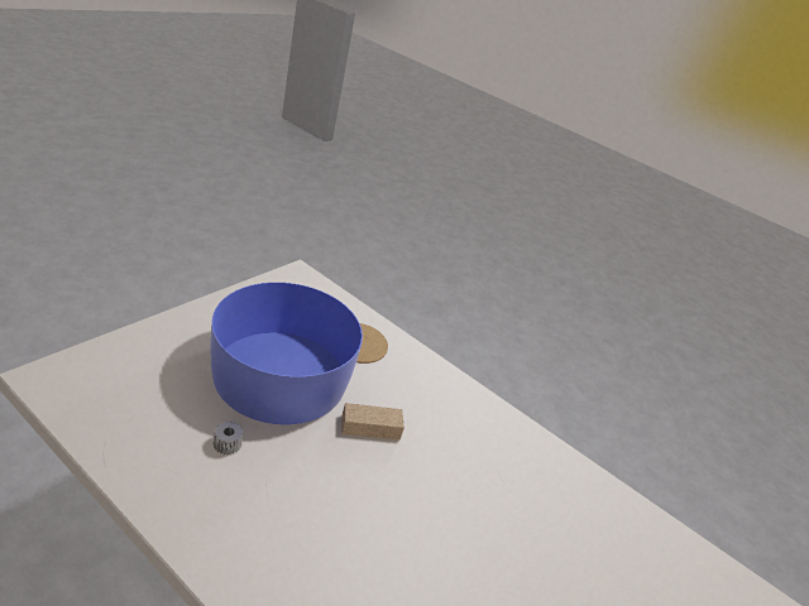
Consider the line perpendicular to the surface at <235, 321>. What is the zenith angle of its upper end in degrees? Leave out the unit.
85
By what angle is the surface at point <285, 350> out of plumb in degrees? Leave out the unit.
90
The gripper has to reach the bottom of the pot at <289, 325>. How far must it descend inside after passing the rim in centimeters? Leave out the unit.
9.2
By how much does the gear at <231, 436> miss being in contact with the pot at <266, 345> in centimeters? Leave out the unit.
3.1
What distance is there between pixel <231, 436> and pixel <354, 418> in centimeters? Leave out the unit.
16.1
